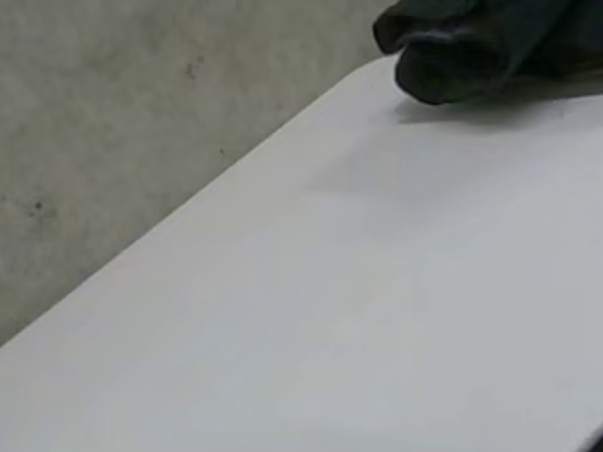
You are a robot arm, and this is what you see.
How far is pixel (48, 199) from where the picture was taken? I'd say 715 mm.
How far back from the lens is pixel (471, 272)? Its depth is about 429 mm.
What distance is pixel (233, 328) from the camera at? About 508 mm from the camera.
